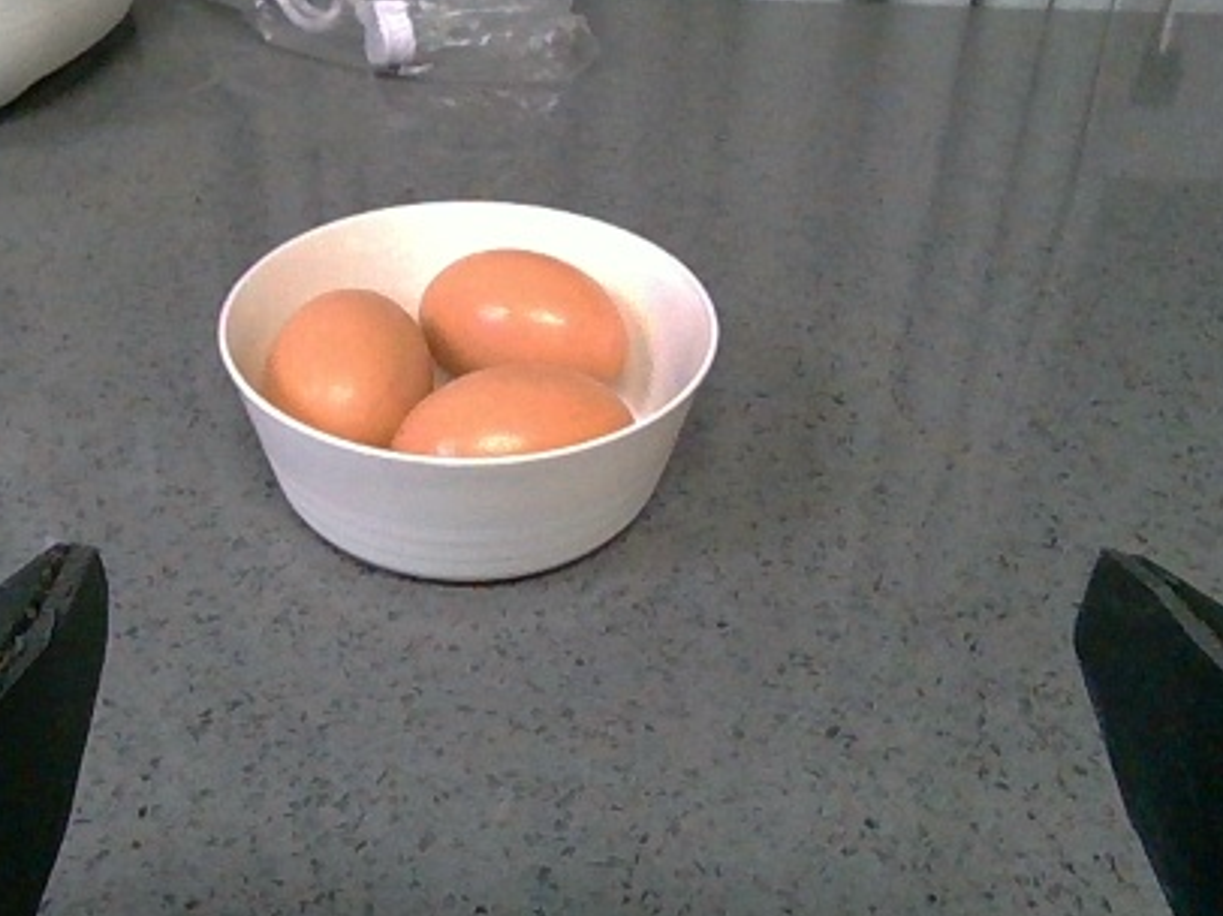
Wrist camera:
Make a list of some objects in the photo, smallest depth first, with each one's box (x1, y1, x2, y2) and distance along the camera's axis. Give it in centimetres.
white bowl: [220, 202, 717, 582], 25.8 cm
brown egg: [392, 362, 633, 458], 26.5 cm
brown egg: [262, 289, 434, 446], 28.6 cm
brown egg: [419, 250, 630, 383], 31.3 cm

